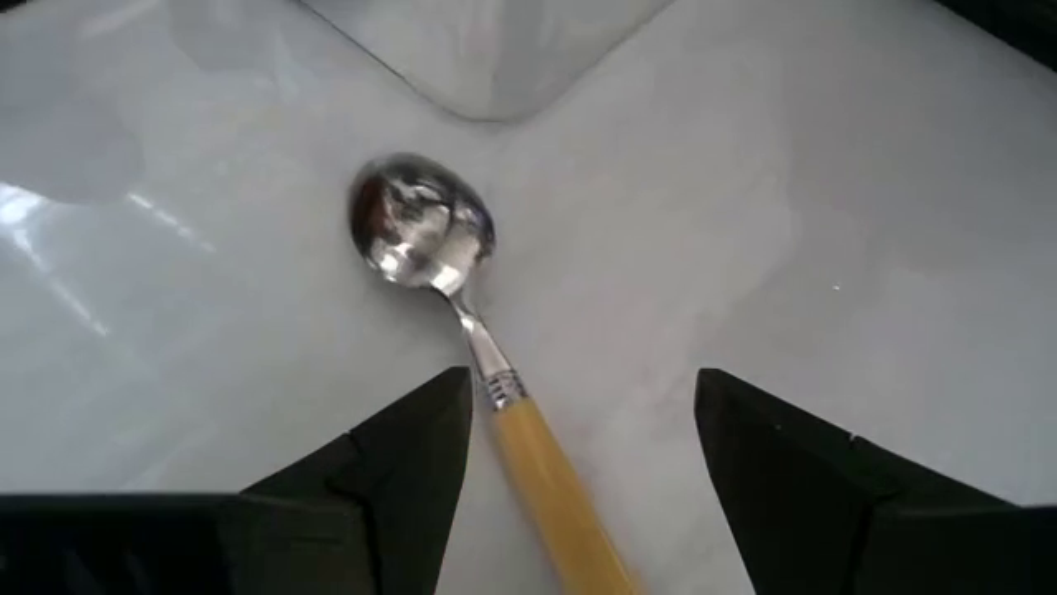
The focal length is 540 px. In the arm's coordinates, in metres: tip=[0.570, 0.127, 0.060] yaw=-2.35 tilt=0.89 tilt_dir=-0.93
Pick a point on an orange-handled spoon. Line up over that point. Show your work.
Orange-handled spoon: pixel (497, 380)
Where the gripper would land: (542, 446)
Offset right in the picture ≈ -0.013 m
Offset up in the picture ≈ 0.018 m
Picture right, in the arm's axes = (cos(yaw), sin(yaw)) = (cos(-2.35), sin(-2.35)) = (-0.703, -0.711)
Picture up, in the arm's axes = (-sin(yaw), cos(yaw)) = (0.711, -0.703)
Move = offset right × picture right + offset up × picture up = -0.013 × (-0.703, -0.711) + 0.018 × (0.711, -0.703) = (0.022, -0.003) m
Goal = tip + move = (0.570, 0.127) + (0.022, -0.003) = (0.592, 0.124) m
Distance to move = √(0.022² + (-0.003)²) = 0.022 m
Lined up already (within 0.02 m)? 0.022 ≥ 0.02, so no
